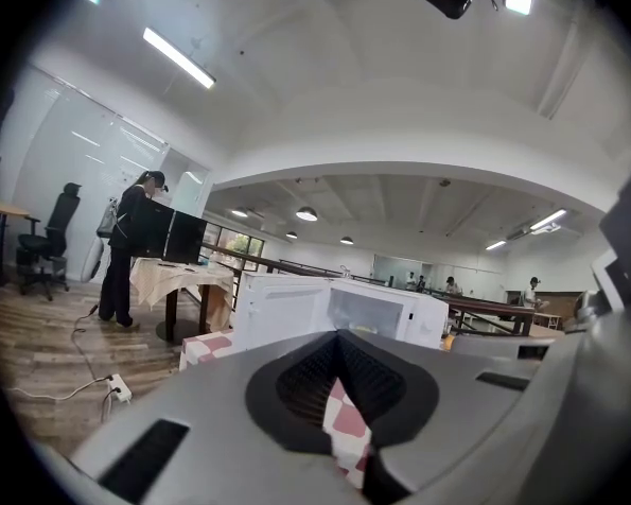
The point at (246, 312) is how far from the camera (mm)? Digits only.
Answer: 285
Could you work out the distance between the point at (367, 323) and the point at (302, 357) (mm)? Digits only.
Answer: 784
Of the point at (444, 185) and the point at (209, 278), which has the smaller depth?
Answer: point at (209, 278)
